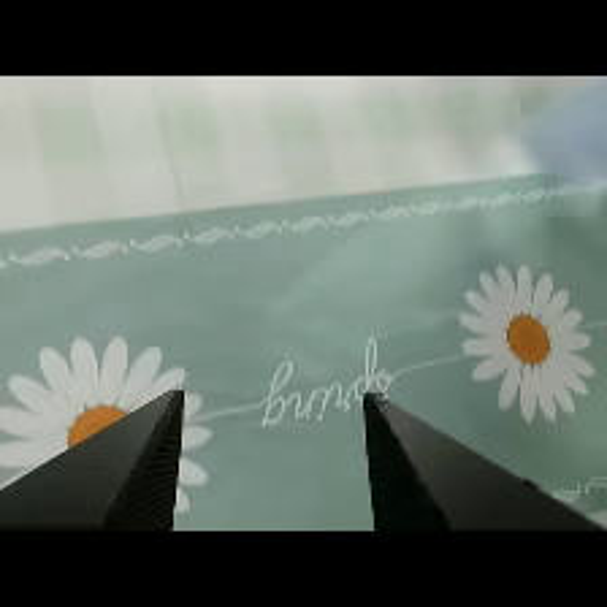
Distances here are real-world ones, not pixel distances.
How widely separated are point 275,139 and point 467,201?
0.159 metres

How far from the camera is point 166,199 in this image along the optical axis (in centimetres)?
41.6

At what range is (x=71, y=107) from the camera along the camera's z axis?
1.349 ft

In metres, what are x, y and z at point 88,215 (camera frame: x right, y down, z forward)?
(-0.118, -0.060, 0.395)

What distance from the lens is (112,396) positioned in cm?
36.9

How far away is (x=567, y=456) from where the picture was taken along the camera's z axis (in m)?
0.471

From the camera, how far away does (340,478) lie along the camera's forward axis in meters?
0.405

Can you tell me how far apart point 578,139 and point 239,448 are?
0.407m

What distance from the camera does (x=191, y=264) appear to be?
1.344 feet

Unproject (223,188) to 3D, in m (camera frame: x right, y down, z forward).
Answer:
(-0.039, -0.084, 0.433)

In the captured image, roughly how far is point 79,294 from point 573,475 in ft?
1.187

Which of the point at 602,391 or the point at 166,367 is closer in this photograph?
the point at 166,367

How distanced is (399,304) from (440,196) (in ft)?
0.328

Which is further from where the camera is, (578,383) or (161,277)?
(578,383)

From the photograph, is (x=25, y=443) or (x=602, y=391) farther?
(x=602, y=391)

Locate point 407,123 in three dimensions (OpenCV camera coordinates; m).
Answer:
(0.097, -0.148, 0.504)

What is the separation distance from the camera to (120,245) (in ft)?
1.303

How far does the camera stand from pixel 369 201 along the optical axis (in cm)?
47.1

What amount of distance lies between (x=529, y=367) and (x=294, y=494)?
0.209 m

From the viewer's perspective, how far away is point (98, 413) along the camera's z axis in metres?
0.364

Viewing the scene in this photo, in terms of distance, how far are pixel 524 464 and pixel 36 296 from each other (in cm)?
34.1
